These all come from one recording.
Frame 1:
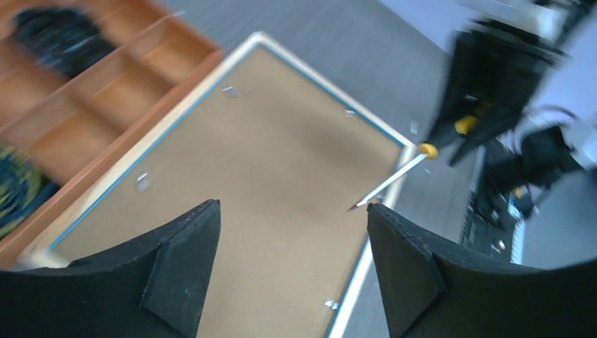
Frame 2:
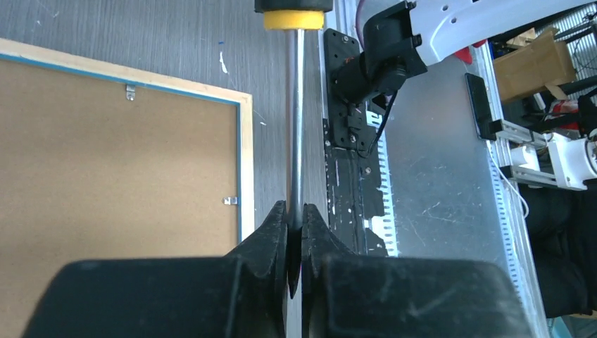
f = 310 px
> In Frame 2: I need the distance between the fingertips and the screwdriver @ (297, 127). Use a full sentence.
The screwdriver @ (297, 127) sits 0.056 m from the gripper's fingertips.
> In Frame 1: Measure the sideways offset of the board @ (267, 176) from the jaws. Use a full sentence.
Compared with the fingertips, the board @ (267, 176) sits off to the side by 0.040 m to the left.
